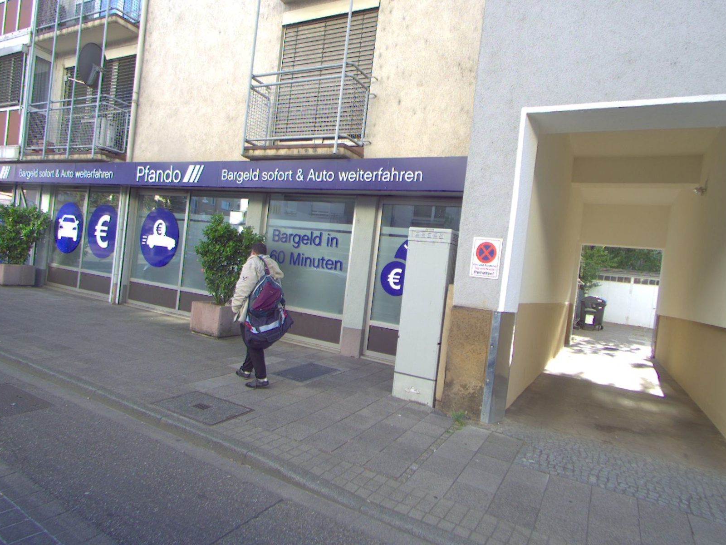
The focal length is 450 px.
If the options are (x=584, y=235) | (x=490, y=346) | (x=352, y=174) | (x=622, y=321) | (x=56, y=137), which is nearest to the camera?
(x=490, y=346)

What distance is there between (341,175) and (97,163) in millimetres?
6114

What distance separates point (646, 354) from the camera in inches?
528

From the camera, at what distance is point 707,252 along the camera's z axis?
707 centimetres

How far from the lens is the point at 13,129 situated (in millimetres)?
11148

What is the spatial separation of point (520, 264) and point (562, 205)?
4202 millimetres

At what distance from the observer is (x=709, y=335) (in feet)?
21.7

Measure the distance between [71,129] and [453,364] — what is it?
32.0 feet

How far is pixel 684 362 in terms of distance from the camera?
327 inches

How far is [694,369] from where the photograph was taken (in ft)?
24.2

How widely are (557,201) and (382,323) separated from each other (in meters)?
3.59

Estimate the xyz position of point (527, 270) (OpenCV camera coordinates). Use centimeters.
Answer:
(191, -2, 519)

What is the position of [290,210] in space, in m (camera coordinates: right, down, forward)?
(-1.38, -1.13, 8.56)

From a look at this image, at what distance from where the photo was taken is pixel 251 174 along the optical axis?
748 centimetres

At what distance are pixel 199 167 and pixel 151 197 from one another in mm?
2690

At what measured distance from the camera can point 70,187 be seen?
11.6 meters

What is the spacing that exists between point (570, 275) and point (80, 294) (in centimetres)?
1198

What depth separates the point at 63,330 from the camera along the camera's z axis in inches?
266

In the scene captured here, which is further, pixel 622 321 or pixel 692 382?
pixel 622 321

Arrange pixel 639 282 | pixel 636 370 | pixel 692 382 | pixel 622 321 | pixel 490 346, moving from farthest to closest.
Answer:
pixel 639 282 > pixel 622 321 > pixel 636 370 > pixel 692 382 > pixel 490 346

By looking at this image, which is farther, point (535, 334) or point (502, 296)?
point (535, 334)

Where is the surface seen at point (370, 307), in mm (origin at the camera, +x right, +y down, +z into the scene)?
(128, 521, 6893)

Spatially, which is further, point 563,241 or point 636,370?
point 636,370
